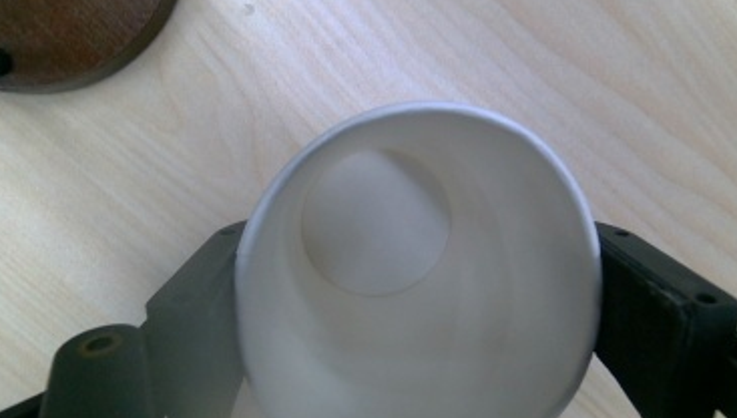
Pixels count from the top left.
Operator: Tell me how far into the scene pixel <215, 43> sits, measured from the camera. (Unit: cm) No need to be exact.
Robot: about 15 centimeters
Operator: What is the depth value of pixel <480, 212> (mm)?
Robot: about 122 millimeters
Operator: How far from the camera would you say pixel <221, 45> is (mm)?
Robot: about 147 millimeters
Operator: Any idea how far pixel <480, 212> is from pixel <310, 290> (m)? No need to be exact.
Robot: about 0.06 meters
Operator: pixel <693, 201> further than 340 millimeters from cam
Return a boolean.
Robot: false
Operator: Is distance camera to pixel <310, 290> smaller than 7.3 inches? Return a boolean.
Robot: true
